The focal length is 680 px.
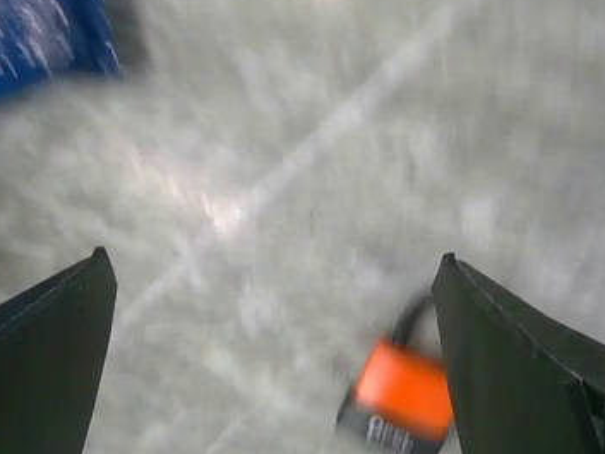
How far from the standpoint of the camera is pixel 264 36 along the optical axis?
28.7 centimetres

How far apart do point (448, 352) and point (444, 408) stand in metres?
0.16

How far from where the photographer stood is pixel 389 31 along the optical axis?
27.6 cm

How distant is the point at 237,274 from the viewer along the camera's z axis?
315 millimetres

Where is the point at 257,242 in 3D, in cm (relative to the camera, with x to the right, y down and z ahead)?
(-2.0, 0.7, 30.9)

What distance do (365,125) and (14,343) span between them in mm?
209

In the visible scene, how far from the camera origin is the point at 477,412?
119 mm

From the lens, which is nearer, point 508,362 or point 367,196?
point 508,362

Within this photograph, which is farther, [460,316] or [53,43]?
[53,43]

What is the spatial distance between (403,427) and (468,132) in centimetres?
12.7

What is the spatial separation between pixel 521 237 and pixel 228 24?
0.509 feet

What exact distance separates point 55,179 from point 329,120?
13.7cm

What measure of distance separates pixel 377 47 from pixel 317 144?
0.160 ft

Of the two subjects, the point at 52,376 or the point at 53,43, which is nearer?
the point at 52,376

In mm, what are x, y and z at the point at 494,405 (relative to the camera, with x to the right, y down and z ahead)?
(30, 28, 108)

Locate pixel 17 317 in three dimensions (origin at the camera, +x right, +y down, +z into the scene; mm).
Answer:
(-44, 14, 105)

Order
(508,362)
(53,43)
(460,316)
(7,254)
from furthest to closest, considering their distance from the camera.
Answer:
(7,254)
(53,43)
(460,316)
(508,362)

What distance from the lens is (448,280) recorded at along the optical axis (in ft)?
0.47

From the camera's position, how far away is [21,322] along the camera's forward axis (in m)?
0.10

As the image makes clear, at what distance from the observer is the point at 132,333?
0.33 m

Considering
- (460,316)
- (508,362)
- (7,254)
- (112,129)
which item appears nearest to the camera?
(508,362)

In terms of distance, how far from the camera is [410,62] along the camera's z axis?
278 mm

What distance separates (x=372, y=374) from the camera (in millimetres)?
291
